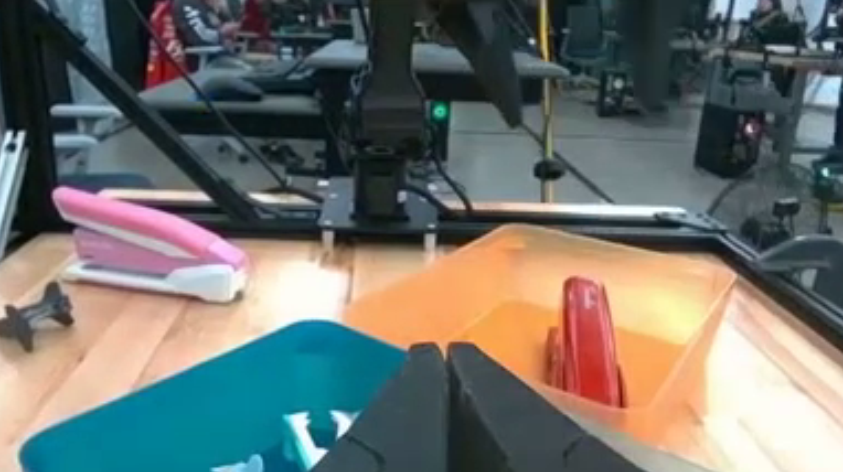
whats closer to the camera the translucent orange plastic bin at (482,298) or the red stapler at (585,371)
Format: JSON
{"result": "red stapler"}
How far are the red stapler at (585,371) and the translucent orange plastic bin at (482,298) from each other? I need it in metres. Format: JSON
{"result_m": 0.17}
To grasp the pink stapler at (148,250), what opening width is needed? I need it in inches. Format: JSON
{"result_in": 3}
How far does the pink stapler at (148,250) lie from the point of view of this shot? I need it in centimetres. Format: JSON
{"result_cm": 61}
